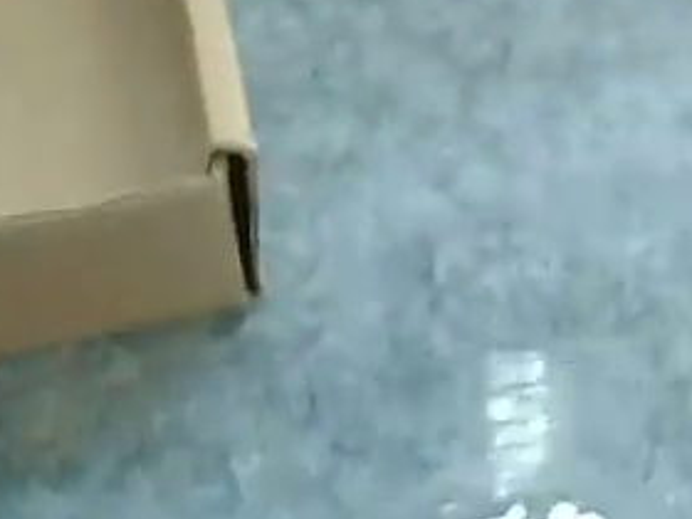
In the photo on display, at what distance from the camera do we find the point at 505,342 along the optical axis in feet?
0.615

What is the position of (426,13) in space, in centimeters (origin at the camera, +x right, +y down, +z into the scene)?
(1.6, -4.8, 22.8)

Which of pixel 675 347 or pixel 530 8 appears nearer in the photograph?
pixel 675 347

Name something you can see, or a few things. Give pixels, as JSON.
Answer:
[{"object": "clear bottle", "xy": [507, 510]}]

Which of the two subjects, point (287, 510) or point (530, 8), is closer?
point (287, 510)

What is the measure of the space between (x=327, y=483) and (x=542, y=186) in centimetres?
6.9

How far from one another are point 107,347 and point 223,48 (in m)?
0.055

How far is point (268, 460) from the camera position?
17.7 cm

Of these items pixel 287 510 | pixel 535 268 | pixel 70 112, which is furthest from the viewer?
pixel 70 112

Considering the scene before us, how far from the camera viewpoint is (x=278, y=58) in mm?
222

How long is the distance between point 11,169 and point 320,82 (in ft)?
0.194

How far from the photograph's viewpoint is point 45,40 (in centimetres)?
22.5

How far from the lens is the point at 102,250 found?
165mm

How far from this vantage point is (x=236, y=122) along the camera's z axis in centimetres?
15.9

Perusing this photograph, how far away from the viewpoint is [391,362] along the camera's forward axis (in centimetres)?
18.6

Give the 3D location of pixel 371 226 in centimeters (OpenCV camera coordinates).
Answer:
(0.5, -0.6, 20.1)

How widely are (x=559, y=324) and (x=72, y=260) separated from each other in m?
0.081

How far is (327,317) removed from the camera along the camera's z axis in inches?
7.52
